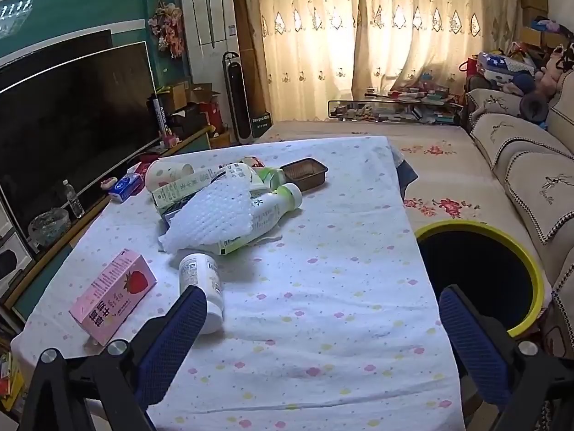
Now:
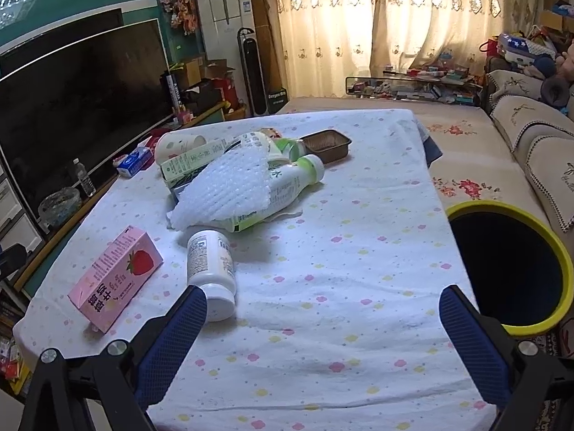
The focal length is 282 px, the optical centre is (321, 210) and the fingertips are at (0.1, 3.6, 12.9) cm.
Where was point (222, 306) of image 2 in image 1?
[212, 321]
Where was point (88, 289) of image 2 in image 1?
[89, 305]
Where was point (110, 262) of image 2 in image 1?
[109, 281]
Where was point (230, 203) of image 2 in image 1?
[216, 229]
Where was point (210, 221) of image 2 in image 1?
[199, 245]
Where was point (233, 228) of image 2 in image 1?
[220, 251]
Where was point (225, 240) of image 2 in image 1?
[213, 263]
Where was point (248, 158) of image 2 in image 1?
[233, 188]
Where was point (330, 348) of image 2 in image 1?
[308, 355]
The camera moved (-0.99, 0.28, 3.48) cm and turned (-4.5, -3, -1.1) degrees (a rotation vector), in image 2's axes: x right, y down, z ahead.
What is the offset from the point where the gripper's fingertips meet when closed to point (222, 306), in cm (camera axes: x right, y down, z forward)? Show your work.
Match in image 1: (212, 321)
Lens distortion: too large to triangulate
Estimated depth ≈ 22.4 cm
Right of the camera ≈ -8.6 cm
Down from the camera ≈ 8.4 cm
From the fingertips = (right, down, depth) - fingertips = (-8.6, 8.4, 22.4) - (0.1, 3.6, 12.9) = (-8.7, 4.8, 9.5) cm
Between the fingers? no
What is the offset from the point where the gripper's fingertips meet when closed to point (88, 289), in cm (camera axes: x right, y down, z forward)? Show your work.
Match in image 1: (89, 305)
Lens distortion: too large to triangulate
Estimated depth ≈ 20.8 cm
Right of the camera ≈ -24.1 cm
Down from the camera ≈ 8.1 cm
From the fingertips = (right, down, depth) - fingertips = (-24.1, 8.1, 20.8) - (0.1, 3.6, 12.9) = (-24.2, 4.5, 7.9) cm
Between the fingers? no
